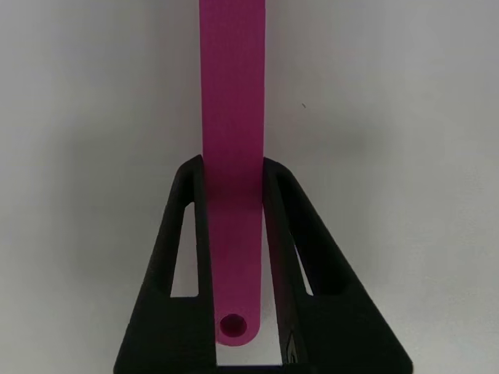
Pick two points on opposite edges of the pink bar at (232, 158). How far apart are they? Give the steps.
True span ≈ 1.7 cm
Opposite edges: (202, 158), (263, 158)
Span in the image = 263 - 202 = 61 px
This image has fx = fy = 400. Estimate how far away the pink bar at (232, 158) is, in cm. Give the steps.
Depth = focal length * true span / span in the image = 400 * 1.7 / 61 = 11.1 cm
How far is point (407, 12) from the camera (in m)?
0.128
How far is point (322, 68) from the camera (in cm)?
13.0
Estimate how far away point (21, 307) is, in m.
0.144
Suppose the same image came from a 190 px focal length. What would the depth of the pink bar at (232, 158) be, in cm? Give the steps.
Depth = focal length * true span / span in the image = 190 * 1.7 / 61 = 5.3 cm
